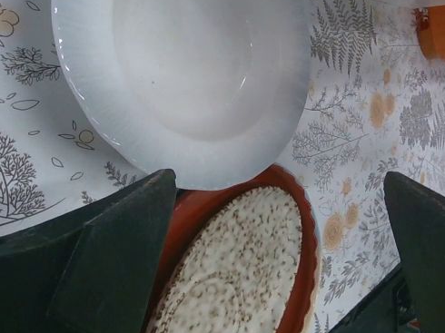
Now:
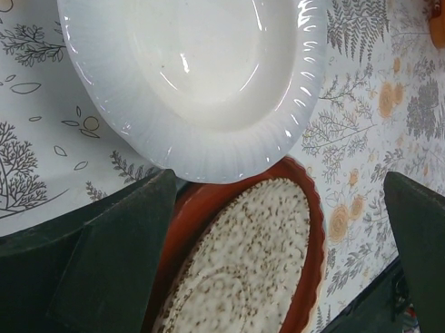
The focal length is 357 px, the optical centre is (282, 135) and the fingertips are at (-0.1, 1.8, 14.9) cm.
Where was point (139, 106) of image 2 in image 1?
[129, 118]
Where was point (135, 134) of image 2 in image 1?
[126, 144]
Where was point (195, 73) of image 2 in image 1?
[184, 88]
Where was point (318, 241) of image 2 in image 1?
[310, 248]
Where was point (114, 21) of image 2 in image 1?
[105, 41]
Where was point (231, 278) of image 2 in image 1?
[223, 283]
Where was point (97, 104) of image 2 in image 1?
[89, 117]
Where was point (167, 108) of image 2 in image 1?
[156, 120]
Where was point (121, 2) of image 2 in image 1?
[111, 24]
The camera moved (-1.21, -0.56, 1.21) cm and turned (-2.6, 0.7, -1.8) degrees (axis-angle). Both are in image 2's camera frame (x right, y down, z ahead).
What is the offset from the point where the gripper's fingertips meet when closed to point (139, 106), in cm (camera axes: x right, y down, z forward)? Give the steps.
Match in image 1: (129, 118)
Lens distortion: small
With the camera's turn undone = (129, 118) rotated by (2.6, -0.7, 1.8) degrees = (124, 97)
Parallax in x = 124 - 139 = -15 px
Pixels from centre = 124 - 282 = -158 px
Depth = (focal length * move right - pixels from centre * move ahead) / parallax = (357 * (-1.21) - (-158) * 1.21) / (-15) = (-431.97 - (-191.18)) / (-15) = -240.79 / (-15) = 16.1 cm
Right of the camera = (x - centre x) * depth / focal length = (139 - 282) * 16.1 / 357 = -6.4 cm
Down from the camera = (y - centre y) * depth / focal length = (106 - 135) * 16.1 / 357 = -1.3 cm
From the fingertips = (right, down, depth) - fingertips = (-6.4, -1.3, 16.1) - (-0.1, 1.8, 14.9) = (-6.3, -3.1, 1.2) cm
Between the fingers? no
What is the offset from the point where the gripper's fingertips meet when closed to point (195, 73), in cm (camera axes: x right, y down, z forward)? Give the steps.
Match in image 1: (184, 88)
Lens distortion: small
With the camera's turn undone = (184, 88) rotated by (2.6, -0.7, 1.8) degrees = (180, 68)
Parallax in x = 180 - 195 = -15 px
Pixels from centre = 180 - 282 = -102 px
Depth = (focal length * move right - pixels from centre * move ahead) / parallax = (357 * (-1.21) - (-102) * 1.21) / (-15) = (-431.97 - (-123.42)) / (-15) = -308.55 / (-15) = 20.6 cm
Right of the camera = (x - centre x) * depth / focal length = (195 - 282) * 20.6 / 357 = -5.0 cm
Down from the camera = (y - centre y) * depth / focal length = (73 - 135) * 20.6 / 357 = -3.6 cm
From the fingertips = (right, down, depth) - fingertips = (-5.0, -3.6, 20.6) - (-0.1, 1.8, 14.9) = (-4.9, -5.4, 5.7) cm
Between the fingers? no
